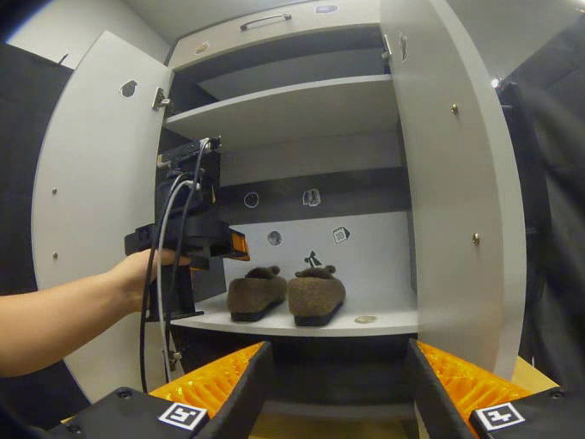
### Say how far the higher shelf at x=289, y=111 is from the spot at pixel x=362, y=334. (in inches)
18.9

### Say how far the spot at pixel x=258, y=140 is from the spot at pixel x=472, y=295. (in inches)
25.1

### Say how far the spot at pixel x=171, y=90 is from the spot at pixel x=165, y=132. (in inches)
4.5

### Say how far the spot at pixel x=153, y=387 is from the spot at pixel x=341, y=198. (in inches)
24.3

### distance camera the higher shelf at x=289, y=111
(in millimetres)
522

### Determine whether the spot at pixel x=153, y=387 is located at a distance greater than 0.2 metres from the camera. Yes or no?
Yes

